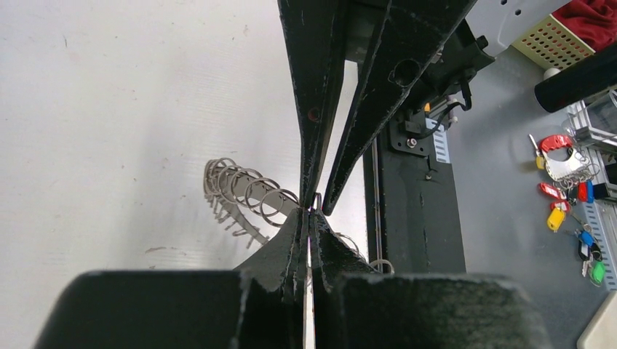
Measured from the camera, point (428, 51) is four inches away.
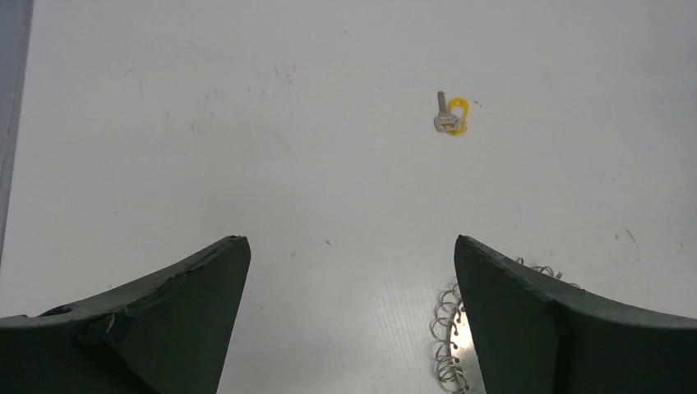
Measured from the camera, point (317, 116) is sixteen inches away.
